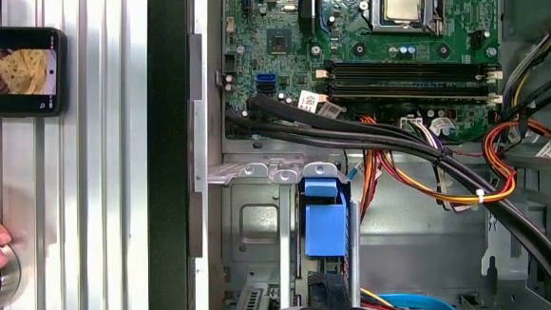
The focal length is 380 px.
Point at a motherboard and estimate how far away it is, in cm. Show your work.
Position in the image: (362, 9)
Endpoints: (224, 24), (498, 24)
Span in the image = 498 − 224 = 274 px
Physical span ≈ 24.4 cm
Depth = focal length × physical span / span in the image = 380 × 24.4 / 274 = 33.8 cm
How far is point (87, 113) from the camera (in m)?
0.345
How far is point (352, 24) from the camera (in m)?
0.332
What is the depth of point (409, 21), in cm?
32.7
